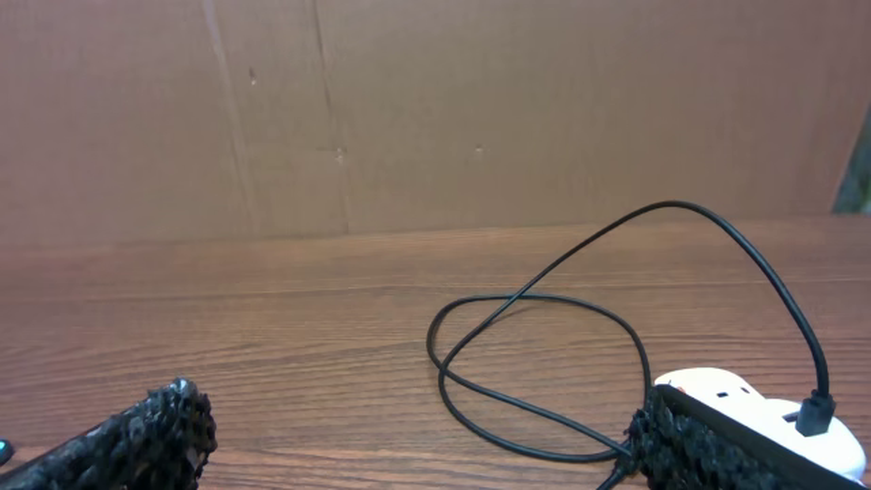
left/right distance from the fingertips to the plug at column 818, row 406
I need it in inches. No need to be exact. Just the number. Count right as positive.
8
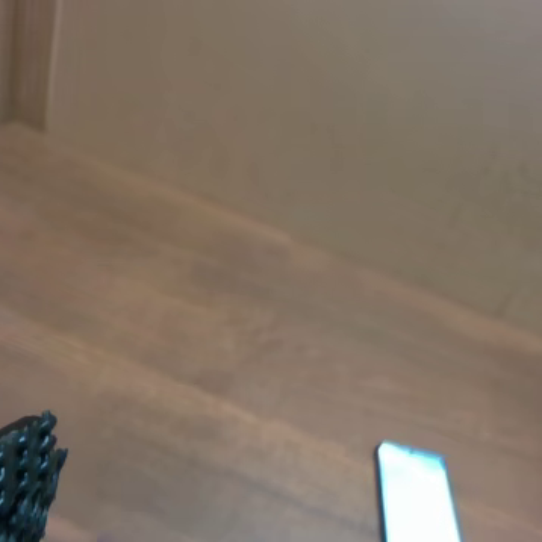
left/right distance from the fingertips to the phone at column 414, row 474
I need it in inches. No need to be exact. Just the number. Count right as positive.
5
